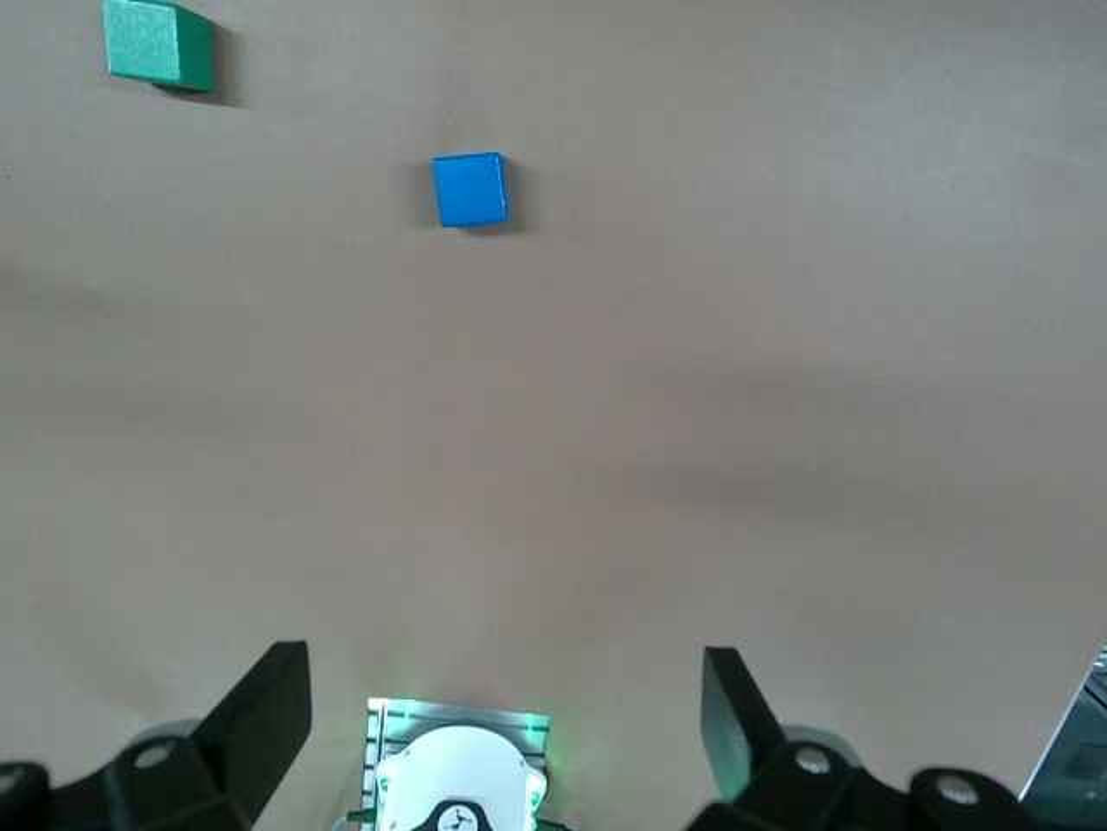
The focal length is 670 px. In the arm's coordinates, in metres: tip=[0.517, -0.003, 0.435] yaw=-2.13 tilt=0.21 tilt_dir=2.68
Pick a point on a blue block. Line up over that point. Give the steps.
Blue block: pixel (471, 186)
Going straight down, the gripper lands at: (528, 328)
Gap right in the picture ≈ -0.039 m
Gap up in the picture ≈ 0.116 m
Picture right, in the arm's axes = (cos(yaw), sin(yaw)) = (cos(-2.13), sin(-2.13)) = (-0.531, -0.848)
Picture up, in the arm's axes = (-sin(yaw), cos(yaw)) = (0.848, -0.531)
Move = gap right × picture right + gap up × picture up = -0.039 × (-0.531, -0.848) + 0.116 × (0.848, -0.531) = (0.119, -0.029) m
New position = tip + move = (0.517, -0.003) + (0.119, -0.029) = (0.636, -0.032) m
Distance to move = √(0.119² + (-0.029)²) = 0.122 m
Already lined up (within 0.02 m)? 0.122 ≥ 0.02, so no
